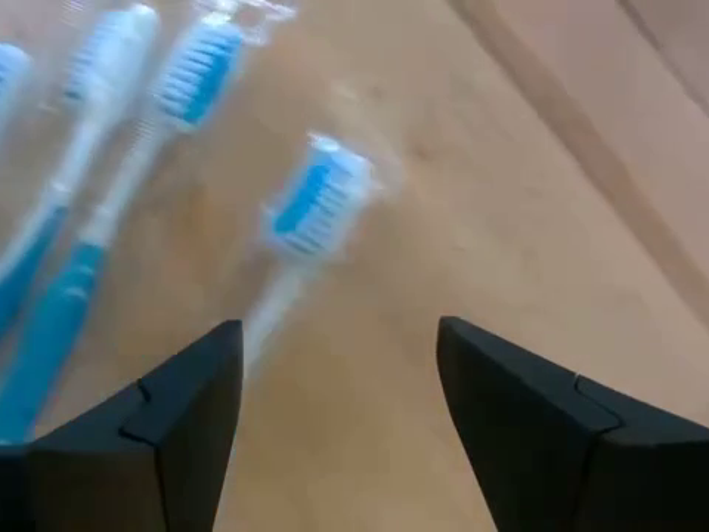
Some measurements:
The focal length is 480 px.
Looking at the worktop at 544,222 and point 172,48, the camera sits closer to point 172,48.
The worktop at 544,222 lies at a distance from point 172,48 of about 111 mm.
From the camera, point 244,457 is more distant than point 495,387 by 34 mm.
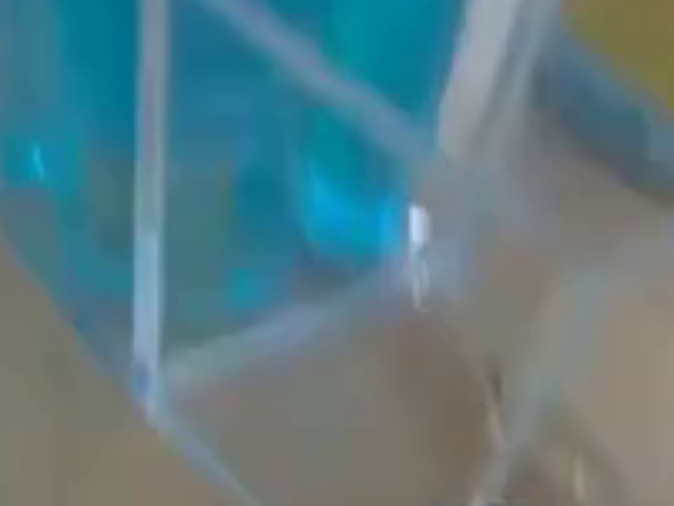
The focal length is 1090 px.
The station at 481,440 lies at a distance from point 31,88 of about 90 mm.
From the camera, point 414,219 is more distant than the station at 481,440 by 28 mm.
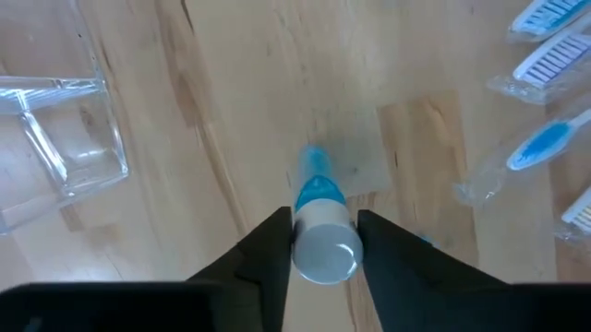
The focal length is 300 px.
The toothbrushing station at 56,138 lies at a distance from point 345,153 of about 181 mm.
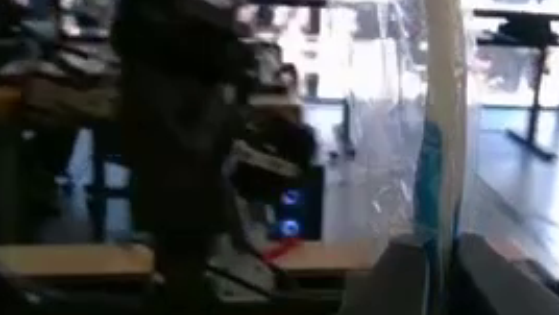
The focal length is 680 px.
The wrapped toothbrush at 420,17 lies at a distance from point 253,142 of about 378 mm.
